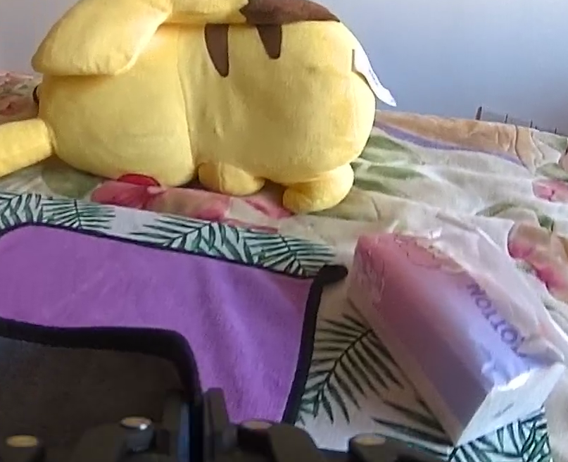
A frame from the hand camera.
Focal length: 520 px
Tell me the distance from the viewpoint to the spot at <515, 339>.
It's roughly 0.282 metres from the lens.
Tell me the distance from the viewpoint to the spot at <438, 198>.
It's roughly 0.591 metres from the lens.
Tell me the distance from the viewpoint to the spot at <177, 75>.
It's roughly 0.513 metres from the lens.
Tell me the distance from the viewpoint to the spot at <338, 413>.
It's roughly 0.295 metres from the lens.
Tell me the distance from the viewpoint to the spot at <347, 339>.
It's roughly 0.351 metres from the lens.
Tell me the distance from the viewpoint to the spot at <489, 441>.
It's roughly 0.286 metres from the lens.
